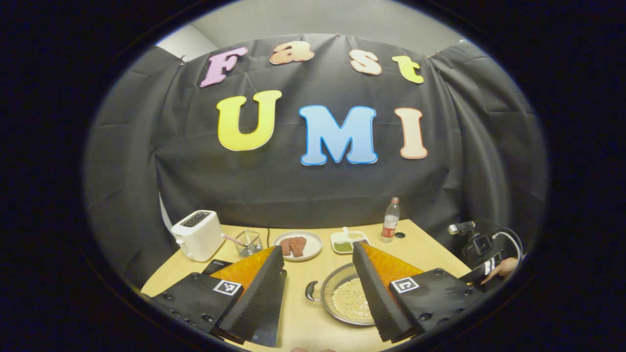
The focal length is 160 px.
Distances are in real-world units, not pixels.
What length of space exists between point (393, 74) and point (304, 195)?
1.031 meters

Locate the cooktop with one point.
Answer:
(270,315)

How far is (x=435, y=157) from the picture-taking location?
28.33 inches

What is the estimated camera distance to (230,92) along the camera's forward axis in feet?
2.240

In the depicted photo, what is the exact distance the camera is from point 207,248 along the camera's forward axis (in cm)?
49.4

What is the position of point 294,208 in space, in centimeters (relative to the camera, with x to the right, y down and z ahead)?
(-9.5, 17.5, 78.8)

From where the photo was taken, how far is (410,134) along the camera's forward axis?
28.13 inches

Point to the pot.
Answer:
(342,297)

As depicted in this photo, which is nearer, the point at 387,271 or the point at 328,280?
the point at 387,271

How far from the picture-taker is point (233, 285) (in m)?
0.064

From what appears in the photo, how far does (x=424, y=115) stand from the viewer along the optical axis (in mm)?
697

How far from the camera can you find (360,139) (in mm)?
730

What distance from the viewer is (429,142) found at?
0.714 meters

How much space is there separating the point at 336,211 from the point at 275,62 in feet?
3.507

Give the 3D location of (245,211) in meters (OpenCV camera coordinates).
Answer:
(-0.374, 0.210, 0.792)

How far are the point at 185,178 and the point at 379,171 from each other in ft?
3.685

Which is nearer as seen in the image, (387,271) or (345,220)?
(387,271)

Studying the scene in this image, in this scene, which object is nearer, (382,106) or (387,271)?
(387,271)

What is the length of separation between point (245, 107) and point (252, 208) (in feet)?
2.046
